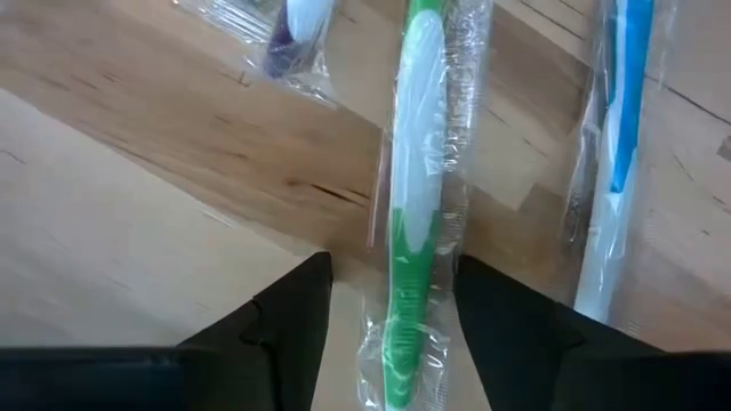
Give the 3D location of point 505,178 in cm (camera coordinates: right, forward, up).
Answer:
(3.8, 10.2, 0.9)

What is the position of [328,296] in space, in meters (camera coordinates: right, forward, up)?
(-0.010, 0.093, -0.022)

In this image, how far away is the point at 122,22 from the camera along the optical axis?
0.309 ft

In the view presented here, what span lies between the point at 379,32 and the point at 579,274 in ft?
0.288

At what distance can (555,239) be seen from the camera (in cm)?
10.5

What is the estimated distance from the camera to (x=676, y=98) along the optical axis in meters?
0.099

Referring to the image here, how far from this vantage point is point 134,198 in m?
0.103

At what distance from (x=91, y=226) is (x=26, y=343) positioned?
4.3 centimetres

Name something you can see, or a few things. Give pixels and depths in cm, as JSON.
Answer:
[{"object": "green-and-white toothbrush", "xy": [408, 217], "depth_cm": 9.5}, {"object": "blue handle", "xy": [618, 136], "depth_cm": 9.6}]

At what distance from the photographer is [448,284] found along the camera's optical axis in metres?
0.107

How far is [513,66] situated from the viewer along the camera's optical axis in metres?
0.097

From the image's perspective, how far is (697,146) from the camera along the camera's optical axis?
0.101 m

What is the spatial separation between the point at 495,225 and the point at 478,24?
5.4cm

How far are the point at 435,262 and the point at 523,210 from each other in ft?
0.094

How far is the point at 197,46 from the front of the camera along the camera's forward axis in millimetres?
95
